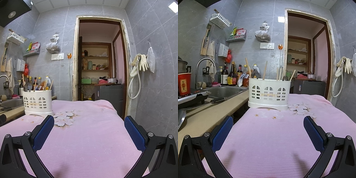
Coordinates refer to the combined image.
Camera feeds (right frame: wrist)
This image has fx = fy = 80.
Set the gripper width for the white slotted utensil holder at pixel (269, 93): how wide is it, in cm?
11.5 cm
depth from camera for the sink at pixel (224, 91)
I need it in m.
0.767 m
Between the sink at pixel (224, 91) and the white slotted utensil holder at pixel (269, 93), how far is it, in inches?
24.1 in
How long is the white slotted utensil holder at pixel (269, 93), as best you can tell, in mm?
171 mm
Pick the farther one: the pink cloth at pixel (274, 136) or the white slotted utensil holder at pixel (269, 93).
the white slotted utensil holder
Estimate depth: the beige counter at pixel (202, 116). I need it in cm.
20.5 cm
